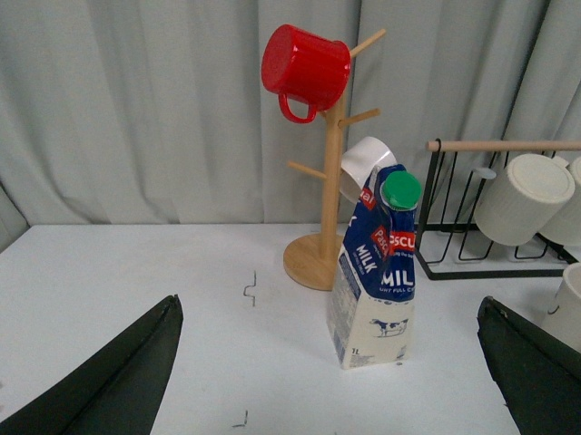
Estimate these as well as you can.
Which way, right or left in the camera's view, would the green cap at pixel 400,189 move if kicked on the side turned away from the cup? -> Left
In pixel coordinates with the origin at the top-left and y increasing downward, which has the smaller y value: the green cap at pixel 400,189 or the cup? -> The cup
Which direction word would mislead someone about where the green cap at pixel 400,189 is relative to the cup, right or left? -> Left
